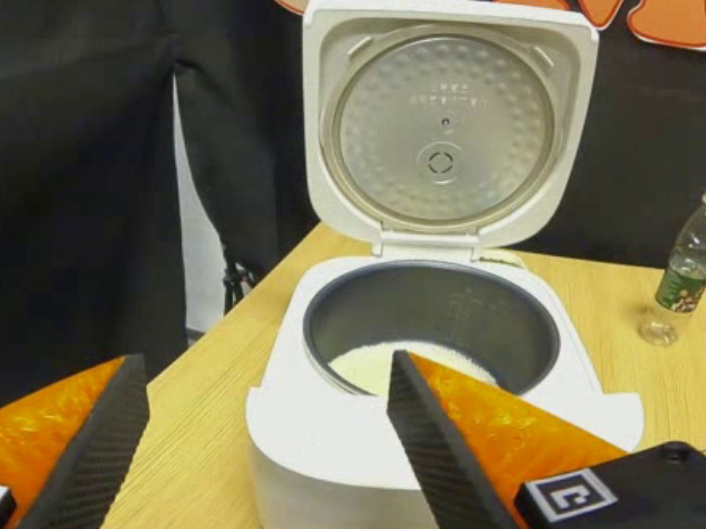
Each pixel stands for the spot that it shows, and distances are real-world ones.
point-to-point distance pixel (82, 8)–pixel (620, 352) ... 1.035 meters
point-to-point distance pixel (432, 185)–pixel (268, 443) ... 0.309 meters
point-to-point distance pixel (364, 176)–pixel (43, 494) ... 0.427 meters
